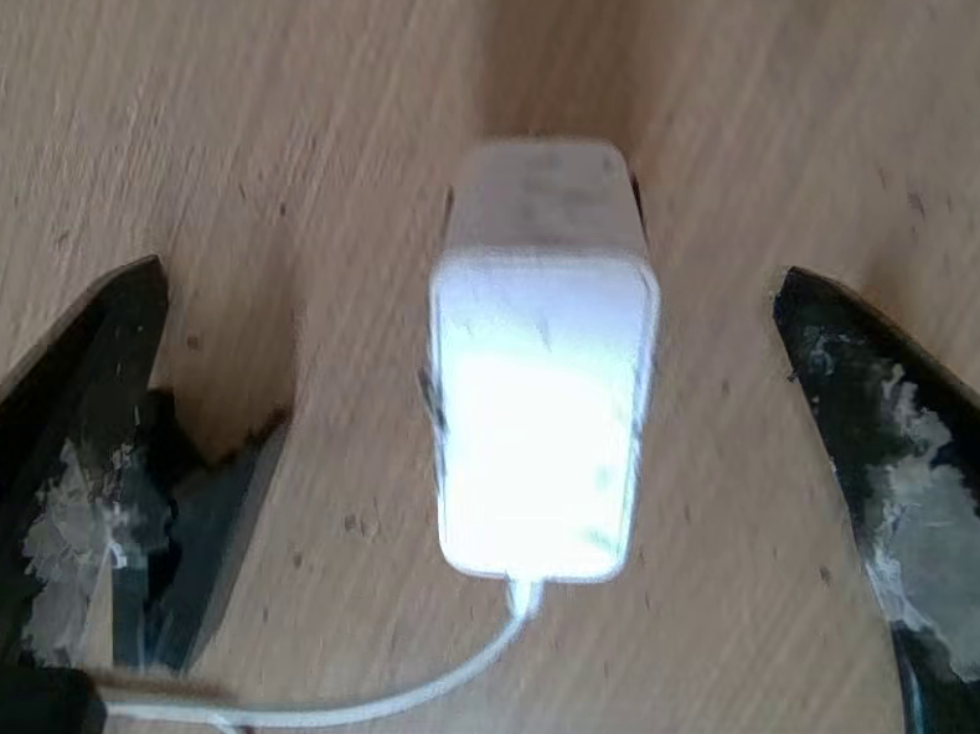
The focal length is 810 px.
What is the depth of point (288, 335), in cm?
17.9
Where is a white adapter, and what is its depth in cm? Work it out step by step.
Location: (545, 285)
Endpoints: (432, 360), (651, 360)
Span in pixels = 651 - 432 = 219 px
Actual span ~ 2.9 cm
Distance = focal length * actual span / span in pixels = 810 * 2.9 / 219 = 10.7 cm
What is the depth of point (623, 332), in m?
0.104
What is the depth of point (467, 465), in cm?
11.5
